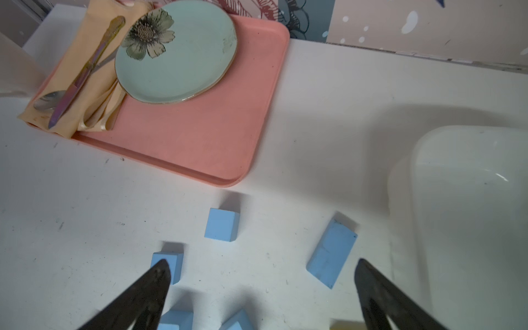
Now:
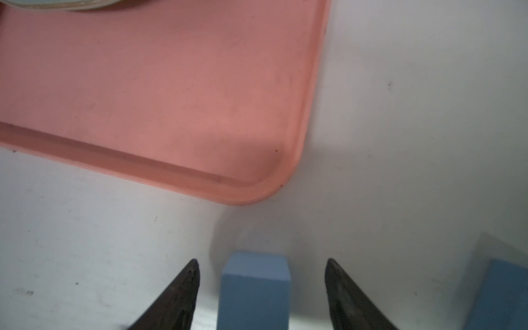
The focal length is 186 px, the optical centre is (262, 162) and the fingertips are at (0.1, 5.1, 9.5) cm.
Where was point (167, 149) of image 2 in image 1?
[192, 163]
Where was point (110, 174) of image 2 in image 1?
[167, 171]
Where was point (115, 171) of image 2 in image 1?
[169, 170]
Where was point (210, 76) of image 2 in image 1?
[215, 133]
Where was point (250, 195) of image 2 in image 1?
[227, 184]
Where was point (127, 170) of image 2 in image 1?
[174, 170]
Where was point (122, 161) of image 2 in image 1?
[172, 167]
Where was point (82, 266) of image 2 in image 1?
[148, 213]
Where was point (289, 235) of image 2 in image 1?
[242, 204]
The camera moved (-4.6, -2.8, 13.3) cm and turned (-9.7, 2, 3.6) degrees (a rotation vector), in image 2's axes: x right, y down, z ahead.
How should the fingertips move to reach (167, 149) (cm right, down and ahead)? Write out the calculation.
Match in image 1: (192, 163)
Lens distortion: small
With the camera's turn undone = (192, 163) rotated by (9.7, -2, -3.6) degrees = (183, 136)
Shift in x = 183 - 167 = 16 px
Pixels from centre = 183 - 262 = -79 px
Depth = (focal length * move right - pixels from centre * move ahead) / shift = (186 * (-4.6) - (-79) * 13.3) / 16 = (-855.6 - (-1050.7)) / 16 = 195.1 / 16 = 12.2 cm
Right of the camera = (x - centre x) * depth / focal length = (167 - 262) * 12.2 / 186 = -6.2 cm
Down from the camera = (y - centre y) * depth / focal length = (149 - 162) * 12.2 / 186 = -0.9 cm
Offset = (right, down, depth) - fingertips = (-6.2, -0.9, 12.2) - (0.1, 5.1, 9.5) = (-6.3, -6.0, 2.7) cm
If I closed now, would that point be between the fingertips? no
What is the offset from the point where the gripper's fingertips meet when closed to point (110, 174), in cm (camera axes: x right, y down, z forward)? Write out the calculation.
Match in image 1: (167, 171)
Lens distortion: small
With the camera's turn undone = (167, 171) rotated by (9.7, -2, -3.6) degrees = (158, 146)
Shift in x = 158 - 110 = 48 px
Pixels from centre = 158 - 262 = -104 px
Depth = (focal length * move right - pixels from centre * move ahead) / shift = (186 * (-4.6) - (-104) * 13.3) / 48 = (-855.6 - (-1383.2)) / 48 = 527.6 / 48 = 11.0 cm
Right of the camera = (x - centre x) * depth / focal length = (110 - 262) * 11.0 / 186 = -9.0 cm
Down from the camera = (y - centre y) * depth / focal length = (174 - 162) * 11.0 / 186 = 0.7 cm
Offset = (right, down, depth) - fingertips = (-9.0, 0.7, 11.0) - (0.1, 5.1, 9.5) = (-9.1, -4.4, 1.5) cm
If I closed now, would that point be between the fingertips? no
